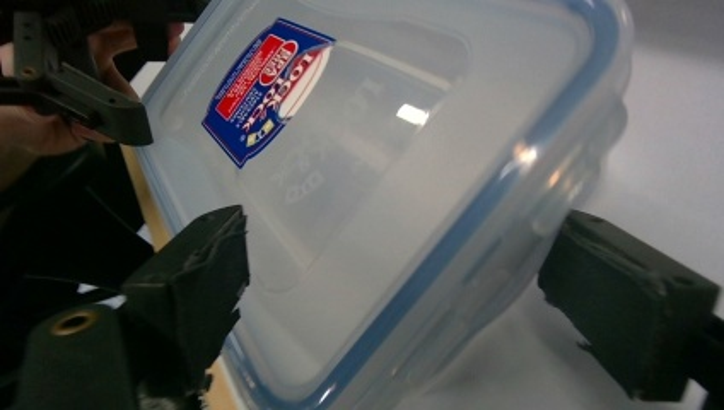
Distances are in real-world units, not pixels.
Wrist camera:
distance the point at (709, 117) to the point at (87, 48):
27.7 centimeters.
distance the point at (554, 322) to the point at (19, 84):
23.3 centimeters.
distance the point at (473, 340) to the point at (229, 284):
9.0 centimeters.
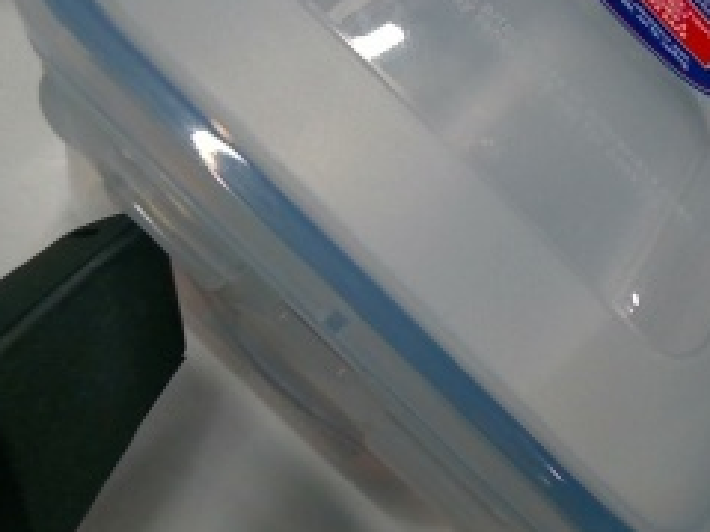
distance the point at (167, 462) to the point at (233, 411):
1.4 centimeters.
distance the point at (200, 378) to the point at (420, 355):
6.9 centimeters.
distance the point at (265, 423) to the point at (81, 313):
6.2 centimeters.
